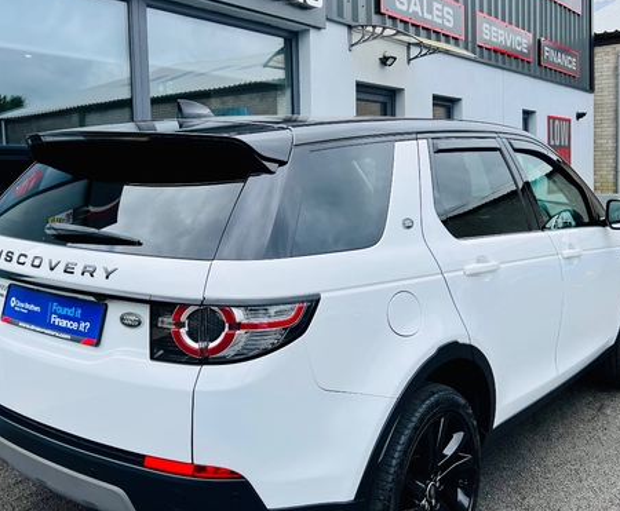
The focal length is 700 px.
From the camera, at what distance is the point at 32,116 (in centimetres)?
487

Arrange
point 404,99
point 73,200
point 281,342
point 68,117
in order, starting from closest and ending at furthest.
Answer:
point 281,342, point 73,200, point 68,117, point 404,99

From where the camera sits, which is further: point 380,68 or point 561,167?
point 380,68

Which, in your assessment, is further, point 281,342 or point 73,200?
point 73,200

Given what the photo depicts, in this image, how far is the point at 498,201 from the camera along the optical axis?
3193 mm

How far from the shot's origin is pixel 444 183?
283 cm

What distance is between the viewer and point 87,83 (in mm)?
5240

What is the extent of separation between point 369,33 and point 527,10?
17.7ft

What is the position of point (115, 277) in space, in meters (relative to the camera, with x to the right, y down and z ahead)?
(-0.58, 0.07, 2.07)

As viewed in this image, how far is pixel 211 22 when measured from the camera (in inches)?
246

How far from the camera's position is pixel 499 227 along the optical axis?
311 cm

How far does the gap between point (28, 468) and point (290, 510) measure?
3.05 feet

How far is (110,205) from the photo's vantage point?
89.6 inches

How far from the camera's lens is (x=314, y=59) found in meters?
7.09

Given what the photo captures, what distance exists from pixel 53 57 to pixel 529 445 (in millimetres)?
4073

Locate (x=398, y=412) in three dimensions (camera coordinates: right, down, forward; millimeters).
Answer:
(291, 515, 2288)

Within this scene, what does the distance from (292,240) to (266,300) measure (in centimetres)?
23

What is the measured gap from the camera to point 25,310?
7.66 ft

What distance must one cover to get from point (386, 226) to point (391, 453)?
0.76m

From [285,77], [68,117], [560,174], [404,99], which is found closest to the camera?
[560,174]

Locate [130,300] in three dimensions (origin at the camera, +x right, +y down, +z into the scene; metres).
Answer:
(-0.53, 0.13, 2.05)

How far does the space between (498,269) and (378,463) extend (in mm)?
1084
